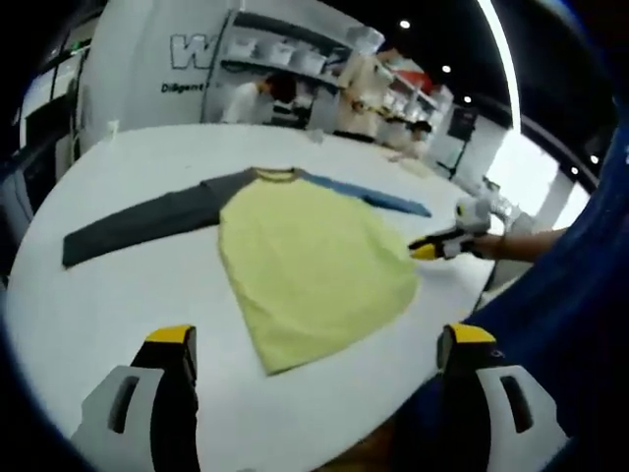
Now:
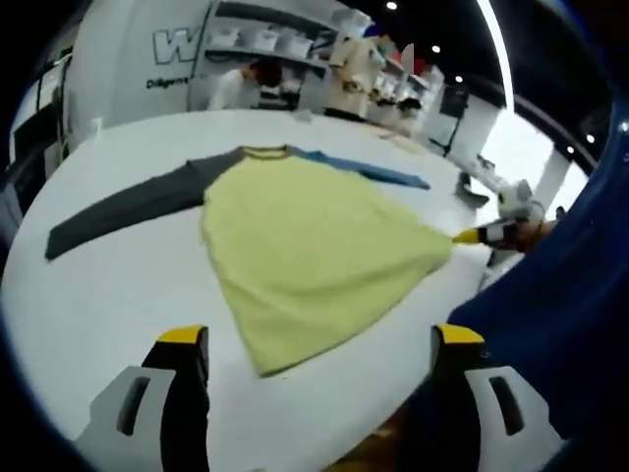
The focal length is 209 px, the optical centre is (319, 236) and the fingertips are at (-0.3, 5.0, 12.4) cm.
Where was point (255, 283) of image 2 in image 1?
[267, 301]
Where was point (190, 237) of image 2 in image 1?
[207, 255]
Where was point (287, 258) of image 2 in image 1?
[297, 281]
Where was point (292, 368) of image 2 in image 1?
[296, 370]
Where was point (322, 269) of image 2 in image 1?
[328, 293]
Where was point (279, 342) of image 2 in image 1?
[287, 347]
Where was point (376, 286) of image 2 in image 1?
[375, 310]
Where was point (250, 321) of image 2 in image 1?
[263, 333]
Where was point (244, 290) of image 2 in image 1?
[259, 307]
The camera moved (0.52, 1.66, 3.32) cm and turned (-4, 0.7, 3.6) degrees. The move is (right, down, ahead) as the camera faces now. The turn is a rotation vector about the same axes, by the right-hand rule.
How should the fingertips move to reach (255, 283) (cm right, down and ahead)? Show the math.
In image 1: (267, 301)
Lens distortion: too large to triangulate
Depth by eye ≈ 19.6 cm
Right of the camera ≈ -6.4 cm
Down from the camera ≈ 4.7 cm
Offset = (right, down, depth) - fingertips = (-6.4, 4.7, 19.6) - (-0.3, 5.0, 12.4) = (-6.1, -0.3, 7.2) cm
Is that point where the fingertips would close? no
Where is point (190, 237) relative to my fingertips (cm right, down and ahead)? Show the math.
In image 1: (207, 255)
Lens distortion: too large to triangulate
Depth by eye ≈ 21.7 cm
Right of the camera ≈ -15.6 cm
Down from the camera ≈ 0.2 cm
Offset = (right, down, depth) - fingertips = (-15.6, 0.2, 21.7) - (-0.3, 5.0, 12.4) = (-15.3, -4.8, 9.3) cm
Is that point where the fingertips would close? no
